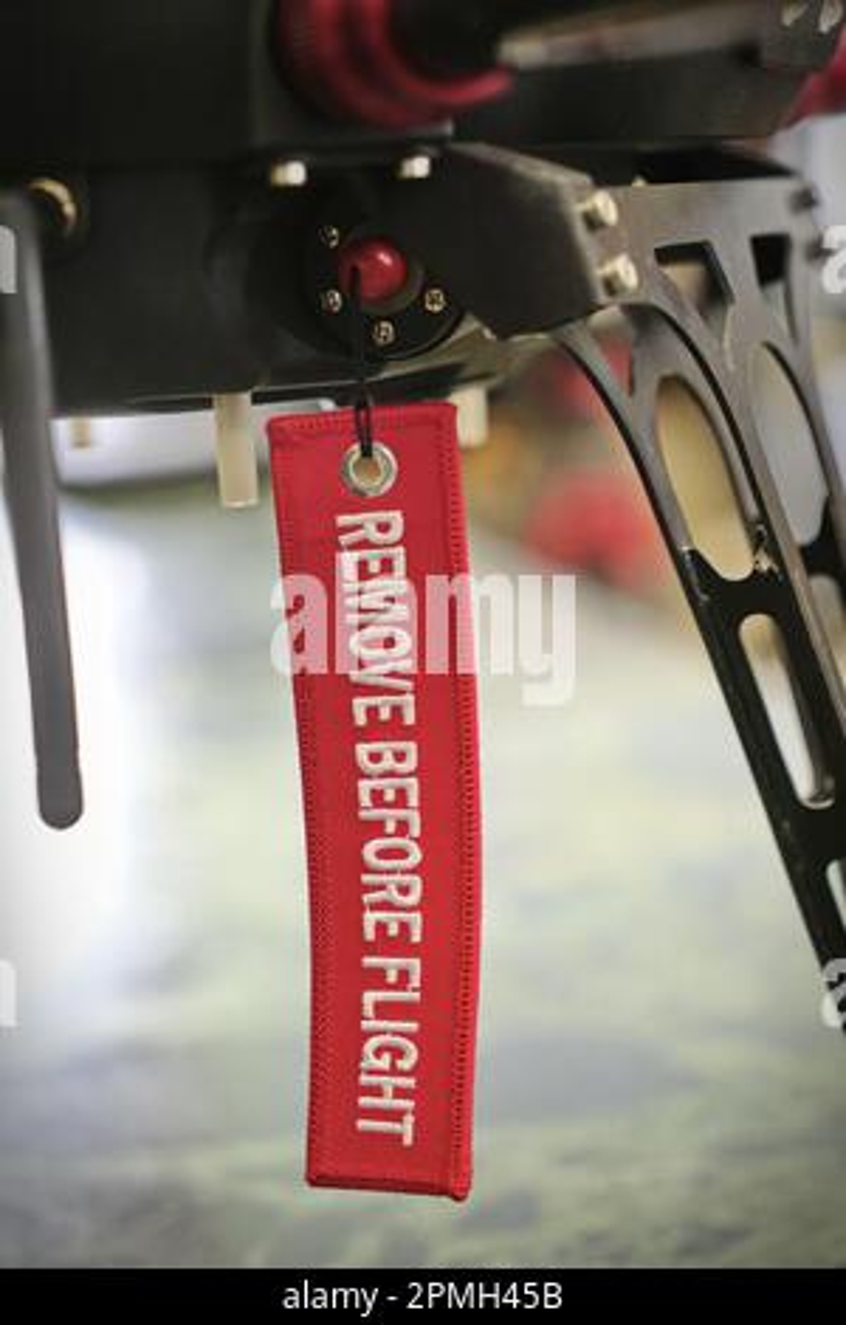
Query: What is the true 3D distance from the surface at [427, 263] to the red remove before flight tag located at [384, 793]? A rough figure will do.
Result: Approximately 9 centimeters.
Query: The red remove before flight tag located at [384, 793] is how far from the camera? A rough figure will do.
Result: Approximately 50 centimeters.
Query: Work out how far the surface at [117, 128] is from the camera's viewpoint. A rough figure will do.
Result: Approximately 45 centimeters.
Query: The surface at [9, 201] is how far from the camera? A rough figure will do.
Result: Approximately 45 centimeters.
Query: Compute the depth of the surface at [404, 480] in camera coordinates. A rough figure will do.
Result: Approximately 49 centimeters.
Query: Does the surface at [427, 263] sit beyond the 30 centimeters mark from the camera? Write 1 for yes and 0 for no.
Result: 1
